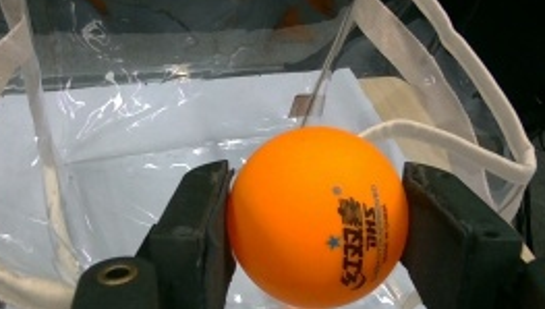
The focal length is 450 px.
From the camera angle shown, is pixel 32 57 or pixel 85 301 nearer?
pixel 85 301

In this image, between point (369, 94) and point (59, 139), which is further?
point (369, 94)

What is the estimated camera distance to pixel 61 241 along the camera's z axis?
33.4 cm

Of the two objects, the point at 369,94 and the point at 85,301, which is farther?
the point at 369,94

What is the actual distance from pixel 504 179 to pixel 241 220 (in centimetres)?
17.5

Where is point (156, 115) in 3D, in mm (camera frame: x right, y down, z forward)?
(-108, -37, 425)

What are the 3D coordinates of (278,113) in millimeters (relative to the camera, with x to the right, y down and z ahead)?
(7, -43, 472)

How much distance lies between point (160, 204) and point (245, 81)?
175 millimetres

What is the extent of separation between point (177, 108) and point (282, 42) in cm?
11.9

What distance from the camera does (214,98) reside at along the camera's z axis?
0.460 metres

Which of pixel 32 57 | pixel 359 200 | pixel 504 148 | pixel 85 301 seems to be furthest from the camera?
pixel 32 57

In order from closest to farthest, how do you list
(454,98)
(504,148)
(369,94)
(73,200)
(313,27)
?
1. (504,148)
2. (454,98)
3. (73,200)
4. (313,27)
5. (369,94)

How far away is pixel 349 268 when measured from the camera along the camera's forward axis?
3.11 inches

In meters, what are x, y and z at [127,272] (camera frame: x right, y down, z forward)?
(-0.022, 0.018, 0.068)

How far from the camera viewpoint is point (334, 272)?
79mm

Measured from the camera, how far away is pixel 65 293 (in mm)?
122

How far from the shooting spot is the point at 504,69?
1444mm

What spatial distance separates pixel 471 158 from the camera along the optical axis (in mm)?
205

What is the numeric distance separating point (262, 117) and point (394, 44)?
18.3 cm

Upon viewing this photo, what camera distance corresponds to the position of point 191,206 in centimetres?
8.0

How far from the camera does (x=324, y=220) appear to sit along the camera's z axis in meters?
0.078

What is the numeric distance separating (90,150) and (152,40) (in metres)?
0.110

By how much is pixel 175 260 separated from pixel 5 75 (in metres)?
0.208
